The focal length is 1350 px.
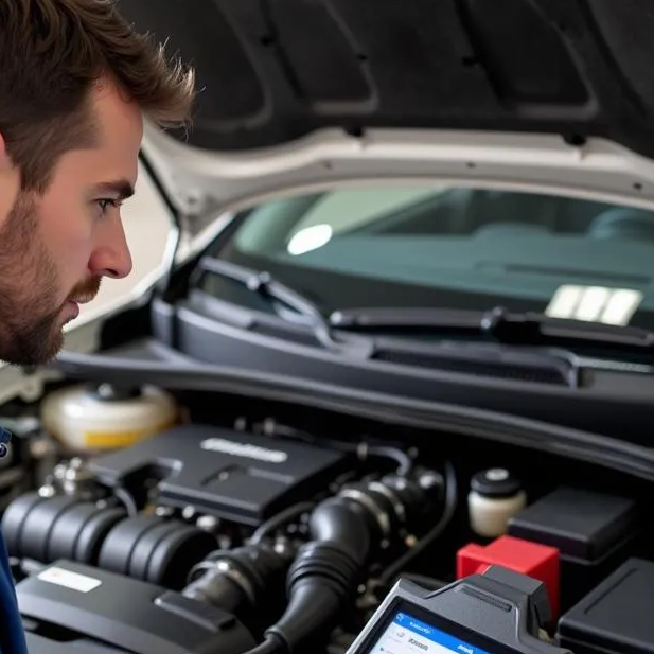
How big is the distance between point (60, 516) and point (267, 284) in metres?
0.67

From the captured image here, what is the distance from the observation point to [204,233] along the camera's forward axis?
9.71 ft

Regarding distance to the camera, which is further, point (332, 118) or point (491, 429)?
point (332, 118)

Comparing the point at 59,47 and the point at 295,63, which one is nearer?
the point at 59,47

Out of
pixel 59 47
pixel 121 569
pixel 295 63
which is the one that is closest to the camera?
pixel 59 47

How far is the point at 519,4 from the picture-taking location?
224cm

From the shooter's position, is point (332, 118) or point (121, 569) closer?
point (121, 569)

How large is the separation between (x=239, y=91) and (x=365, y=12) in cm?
42

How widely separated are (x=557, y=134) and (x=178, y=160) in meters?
0.84

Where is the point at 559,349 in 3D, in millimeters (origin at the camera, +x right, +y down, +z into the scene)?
(396, 38, 2334)

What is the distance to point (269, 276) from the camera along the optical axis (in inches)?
106

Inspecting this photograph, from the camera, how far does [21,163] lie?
1227mm

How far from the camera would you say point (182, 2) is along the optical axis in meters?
2.52

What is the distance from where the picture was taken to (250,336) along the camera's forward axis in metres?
2.53

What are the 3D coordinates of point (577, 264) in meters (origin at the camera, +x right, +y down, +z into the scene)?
(0.46, -0.11, 2.52)

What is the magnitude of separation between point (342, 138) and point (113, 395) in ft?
2.26

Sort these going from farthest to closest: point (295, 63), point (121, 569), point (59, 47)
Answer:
point (295, 63), point (121, 569), point (59, 47)

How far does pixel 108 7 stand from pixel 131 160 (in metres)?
0.18

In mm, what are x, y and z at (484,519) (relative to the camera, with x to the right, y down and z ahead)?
(254, 311, 2184)

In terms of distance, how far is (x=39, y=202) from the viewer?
125 cm

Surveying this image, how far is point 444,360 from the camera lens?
235cm

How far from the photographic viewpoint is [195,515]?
2.32m

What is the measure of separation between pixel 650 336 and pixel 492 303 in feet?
1.06
